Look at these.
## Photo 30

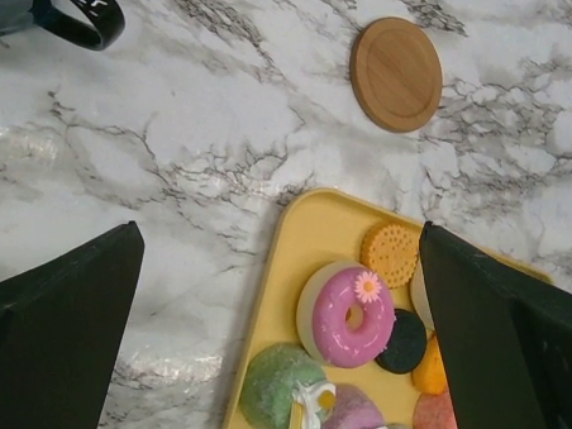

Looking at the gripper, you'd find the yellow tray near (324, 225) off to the right in this shot.
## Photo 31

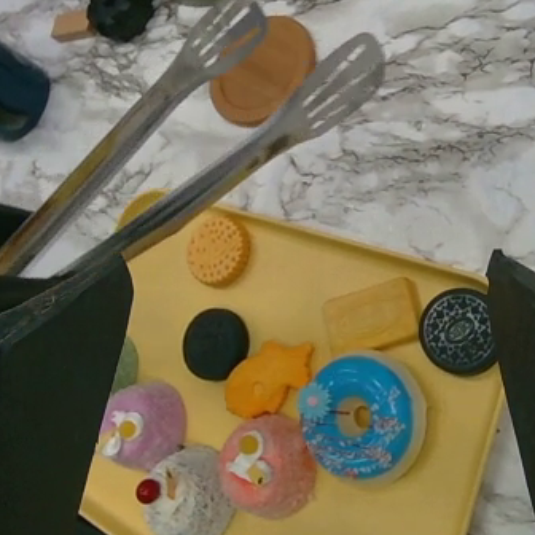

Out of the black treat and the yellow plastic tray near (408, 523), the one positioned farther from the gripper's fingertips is the yellow plastic tray.
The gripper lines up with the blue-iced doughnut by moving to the right.
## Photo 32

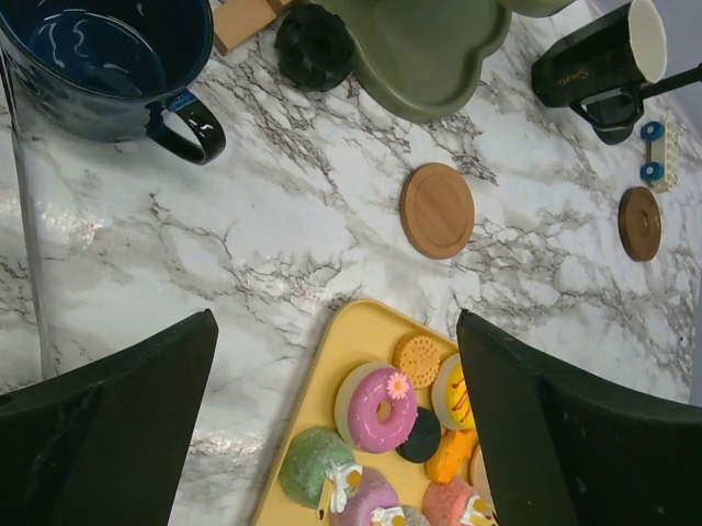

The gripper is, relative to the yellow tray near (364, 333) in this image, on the left.
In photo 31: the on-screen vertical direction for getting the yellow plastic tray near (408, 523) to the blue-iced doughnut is up
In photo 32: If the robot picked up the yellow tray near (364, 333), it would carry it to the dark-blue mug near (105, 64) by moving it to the left in the frame.
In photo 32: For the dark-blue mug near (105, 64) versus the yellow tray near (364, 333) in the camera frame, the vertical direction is up.
